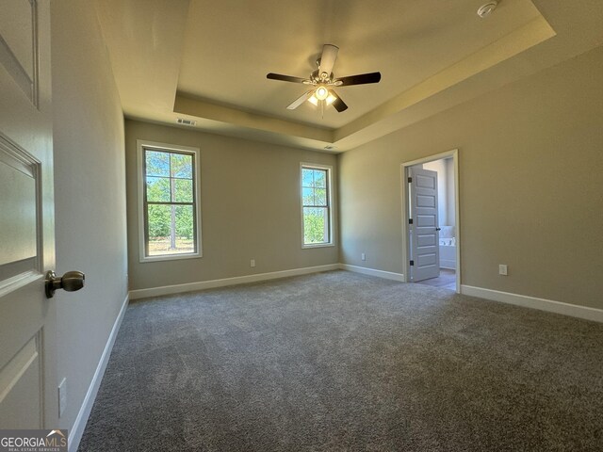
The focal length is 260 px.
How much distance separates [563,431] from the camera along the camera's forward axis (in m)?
1.29

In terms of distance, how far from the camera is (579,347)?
6.84 ft

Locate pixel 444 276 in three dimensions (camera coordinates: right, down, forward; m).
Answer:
(2.79, 0.98, 5.01)

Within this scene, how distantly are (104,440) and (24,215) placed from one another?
4.62 feet

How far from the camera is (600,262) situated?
8.34ft

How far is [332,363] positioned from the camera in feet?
6.42

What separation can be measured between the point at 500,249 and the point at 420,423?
2785 millimetres

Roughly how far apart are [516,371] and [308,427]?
1540 millimetres

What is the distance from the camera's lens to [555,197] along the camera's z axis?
2812 millimetres

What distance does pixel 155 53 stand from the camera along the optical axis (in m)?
2.37

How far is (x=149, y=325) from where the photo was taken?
2773 millimetres

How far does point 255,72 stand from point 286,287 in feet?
10.2

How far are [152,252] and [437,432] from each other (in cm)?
410

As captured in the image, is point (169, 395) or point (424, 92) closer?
point (169, 395)

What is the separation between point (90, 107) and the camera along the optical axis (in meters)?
1.77

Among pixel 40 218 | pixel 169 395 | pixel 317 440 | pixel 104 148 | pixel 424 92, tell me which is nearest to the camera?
pixel 40 218

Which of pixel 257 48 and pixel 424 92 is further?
pixel 424 92

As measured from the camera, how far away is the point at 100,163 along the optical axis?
6.66ft

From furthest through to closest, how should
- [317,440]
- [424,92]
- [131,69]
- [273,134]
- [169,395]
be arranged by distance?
[273,134] → [424,92] → [131,69] → [169,395] → [317,440]

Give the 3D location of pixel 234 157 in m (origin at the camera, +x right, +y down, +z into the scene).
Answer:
(-1.21, -1.23, 4.61)

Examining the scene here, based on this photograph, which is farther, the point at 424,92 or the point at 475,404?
the point at 424,92

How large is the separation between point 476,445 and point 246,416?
1.17 metres

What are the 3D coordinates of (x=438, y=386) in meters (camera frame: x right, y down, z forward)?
(0.89, 1.04, 1.67)
